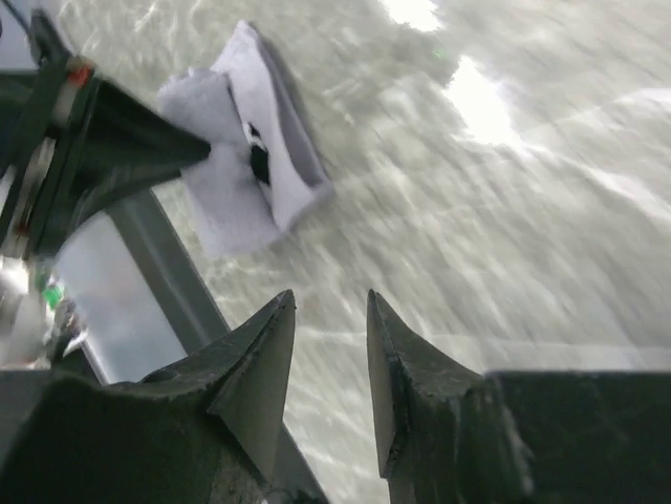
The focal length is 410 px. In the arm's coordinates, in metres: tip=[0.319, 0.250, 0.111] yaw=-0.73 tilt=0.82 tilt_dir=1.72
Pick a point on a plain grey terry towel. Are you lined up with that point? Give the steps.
Plain grey terry towel: at (241, 214)
Spot straight below the gripper: (451, 231)
Gap right in the image ~ -0.136 m
Gap up in the image ~ -0.009 m, after correcting for the viewing angle (in raw pixels, the point is above the landing spot)
Image right, in the arm's axes = (cos(yaw), sin(yaw)) = (cos(-0.73), sin(-0.73)) = (0.745, -0.667)
Image up, in the arm's axes = (-sin(yaw), cos(yaw)) = (0.667, 0.745)
Move = gap right * image right + gap up * image up = -0.136 * (0.745, -0.667) + (-0.009) * (0.667, 0.745) = (-0.107, 0.084) m
Goal = tip + move = (0.319, 0.250) + (-0.107, 0.084) = (0.212, 0.334) m
Distance to move = sqrt((-0.107)**2 + 0.084**2) = 0.136 m
Lined up (within 0.02 m)? 0.136 >= 0.02, so no
